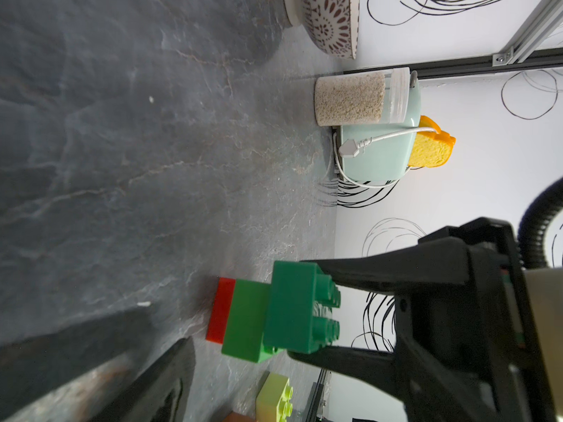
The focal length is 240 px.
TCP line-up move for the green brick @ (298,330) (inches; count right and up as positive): [+0.1, +0.4]
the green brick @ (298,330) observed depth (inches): 3.6
